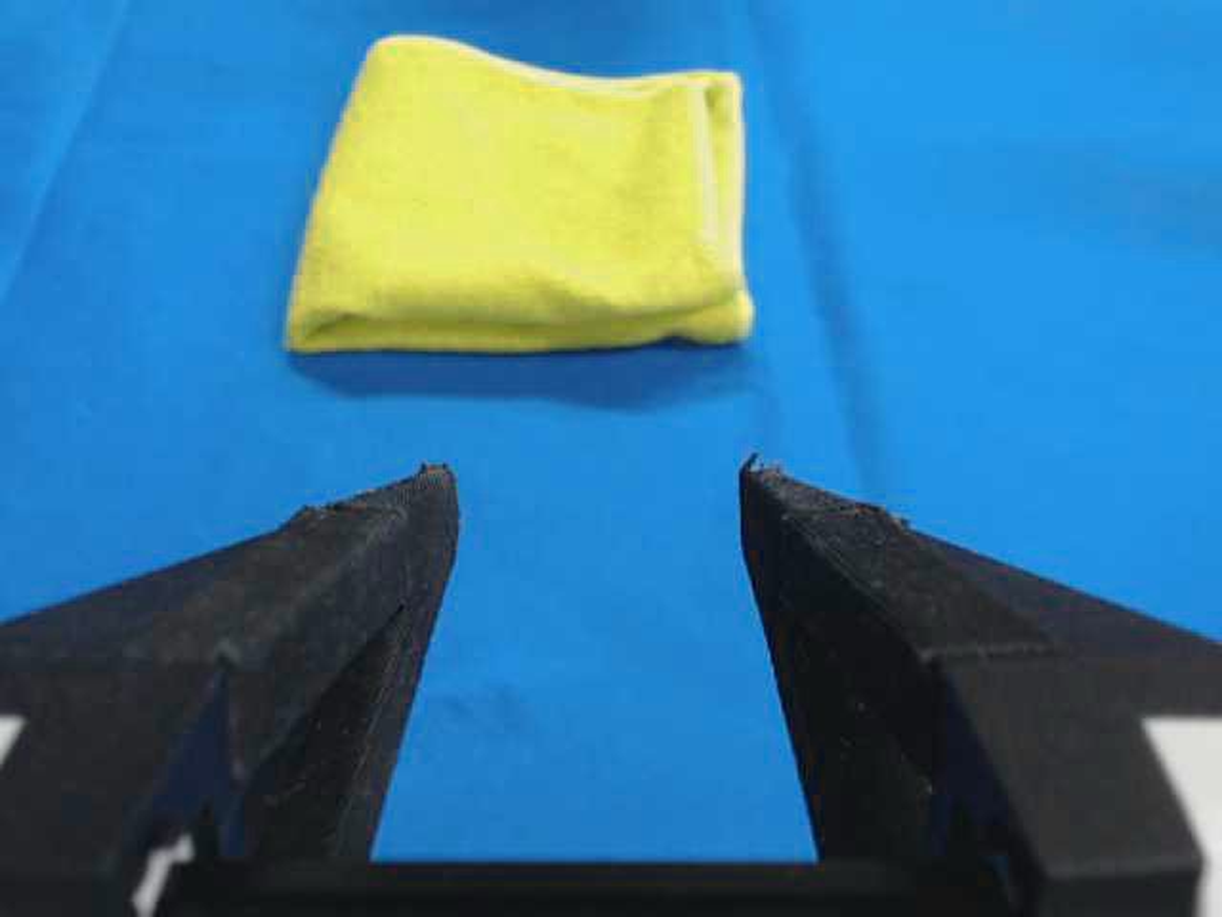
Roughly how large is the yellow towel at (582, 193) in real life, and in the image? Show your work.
True size ≈ 14.3 cm
Edge pixels: (317, 193), (741, 193)
Size in the image = 741 - 317 = 424 px
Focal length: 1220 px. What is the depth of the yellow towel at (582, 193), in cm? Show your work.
Distance from the camera = focal length · true size / size in the image = 1220 · 14.3 / 424 = 41.1 cm
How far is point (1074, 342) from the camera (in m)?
0.397
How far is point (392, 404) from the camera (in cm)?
38.4
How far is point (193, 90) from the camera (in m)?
0.480
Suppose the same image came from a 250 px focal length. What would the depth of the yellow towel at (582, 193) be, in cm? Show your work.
Distance from the camera = focal length · true size / size in the image = 250 · 14.3 / 424 = 8.4 cm
